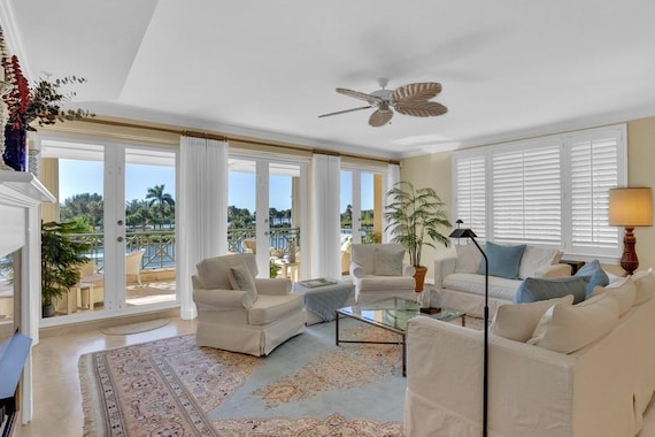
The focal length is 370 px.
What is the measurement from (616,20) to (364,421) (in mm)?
2978

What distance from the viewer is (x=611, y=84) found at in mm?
3405

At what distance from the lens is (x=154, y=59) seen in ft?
9.68

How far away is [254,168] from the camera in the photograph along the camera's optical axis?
18.0ft

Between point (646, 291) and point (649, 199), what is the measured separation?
2.22 metres

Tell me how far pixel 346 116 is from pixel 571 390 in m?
3.69

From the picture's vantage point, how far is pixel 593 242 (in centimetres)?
460

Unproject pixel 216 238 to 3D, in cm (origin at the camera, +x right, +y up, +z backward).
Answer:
(-143, -26, -482)

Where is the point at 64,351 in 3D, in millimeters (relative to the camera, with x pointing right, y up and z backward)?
(-2500, -1264, -3593)

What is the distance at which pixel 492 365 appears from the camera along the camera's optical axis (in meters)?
1.79

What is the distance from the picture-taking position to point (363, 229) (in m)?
6.79

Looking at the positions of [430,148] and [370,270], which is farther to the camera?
[430,148]

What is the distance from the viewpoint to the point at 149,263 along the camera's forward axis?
15.5 feet

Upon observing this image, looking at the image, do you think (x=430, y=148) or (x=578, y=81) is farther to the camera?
(x=430, y=148)

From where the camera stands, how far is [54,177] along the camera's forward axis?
4.08 metres

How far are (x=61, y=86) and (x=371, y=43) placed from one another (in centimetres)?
278

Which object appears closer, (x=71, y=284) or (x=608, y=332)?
(x=608, y=332)

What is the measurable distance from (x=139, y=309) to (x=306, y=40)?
3.72m

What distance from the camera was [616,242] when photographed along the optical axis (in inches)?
174

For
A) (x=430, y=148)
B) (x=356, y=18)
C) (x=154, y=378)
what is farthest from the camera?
(x=430, y=148)

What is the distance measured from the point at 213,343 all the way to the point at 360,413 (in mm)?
1728

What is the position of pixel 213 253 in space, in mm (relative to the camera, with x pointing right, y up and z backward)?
(-1469, -450, -4797)

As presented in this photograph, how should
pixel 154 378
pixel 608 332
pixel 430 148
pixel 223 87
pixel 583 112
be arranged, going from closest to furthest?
pixel 608 332 → pixel 154 378 → pixel 223 87 → pixel 583 112 → pixel 430 148
